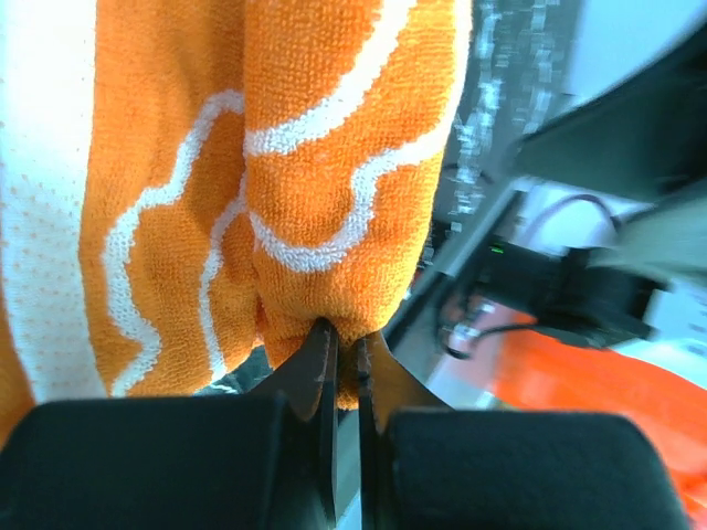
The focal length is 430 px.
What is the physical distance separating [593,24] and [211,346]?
566 mm

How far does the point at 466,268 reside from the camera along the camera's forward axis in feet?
1.324

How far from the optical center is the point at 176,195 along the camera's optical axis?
118mm

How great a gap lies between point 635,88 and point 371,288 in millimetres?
136

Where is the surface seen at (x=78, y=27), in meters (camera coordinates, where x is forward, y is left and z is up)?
(0.087, 0.057, 0.050)

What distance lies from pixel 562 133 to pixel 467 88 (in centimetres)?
13.0

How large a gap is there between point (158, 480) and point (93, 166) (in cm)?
8.8

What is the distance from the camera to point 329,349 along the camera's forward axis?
0.108 metres

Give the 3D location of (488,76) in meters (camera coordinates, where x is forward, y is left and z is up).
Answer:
(0.308, -0.096, 0.138)

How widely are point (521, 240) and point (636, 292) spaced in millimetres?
180

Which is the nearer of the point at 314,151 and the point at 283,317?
the point at 314,151

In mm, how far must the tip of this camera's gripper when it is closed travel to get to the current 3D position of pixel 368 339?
30

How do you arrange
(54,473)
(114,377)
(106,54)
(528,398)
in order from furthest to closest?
(528,398), (114,377), (106,54), (54,473)

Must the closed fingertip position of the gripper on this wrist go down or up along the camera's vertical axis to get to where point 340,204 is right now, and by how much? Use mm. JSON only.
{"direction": "up", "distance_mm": 37}

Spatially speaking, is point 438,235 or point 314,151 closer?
point 314,151

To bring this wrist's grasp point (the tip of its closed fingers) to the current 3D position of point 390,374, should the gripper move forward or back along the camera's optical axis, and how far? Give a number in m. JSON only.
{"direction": "back", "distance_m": 0.056}

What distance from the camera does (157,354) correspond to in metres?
0.123

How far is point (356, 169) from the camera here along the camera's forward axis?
0.114 metres

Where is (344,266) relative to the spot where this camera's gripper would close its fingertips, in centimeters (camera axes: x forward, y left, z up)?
(-3.0, 0.1, 2.0)

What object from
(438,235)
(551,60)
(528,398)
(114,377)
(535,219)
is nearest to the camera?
(114,377)

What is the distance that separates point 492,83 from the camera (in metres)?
0.317

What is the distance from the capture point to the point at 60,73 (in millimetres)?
85

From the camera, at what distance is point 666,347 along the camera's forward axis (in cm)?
34.5

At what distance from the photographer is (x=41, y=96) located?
8.3cm

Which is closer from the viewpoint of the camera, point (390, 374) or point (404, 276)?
point (390, 374)

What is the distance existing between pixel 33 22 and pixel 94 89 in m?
0.014

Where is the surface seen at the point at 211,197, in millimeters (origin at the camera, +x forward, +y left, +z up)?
(127, 42, 21)
